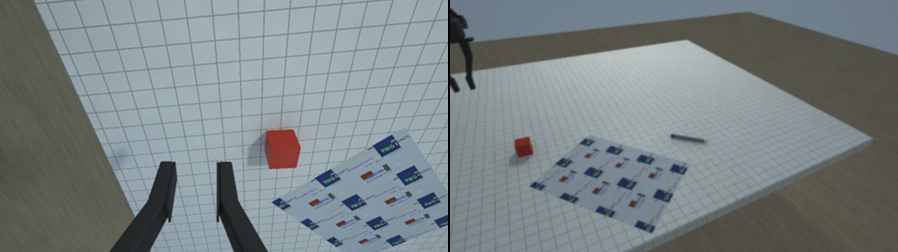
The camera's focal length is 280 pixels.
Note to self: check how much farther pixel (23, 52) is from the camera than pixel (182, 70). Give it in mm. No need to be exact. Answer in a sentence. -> In this image, pixel (23, 52) is behind pixel (182, 70) by roughly 821 mm.
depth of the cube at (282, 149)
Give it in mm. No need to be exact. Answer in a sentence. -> The distance between the camera and the cube at (282, 149) comes out to 314 mm.
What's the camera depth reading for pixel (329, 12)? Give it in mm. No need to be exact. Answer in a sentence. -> The depth at pixel (329, 12) is 254 mm.
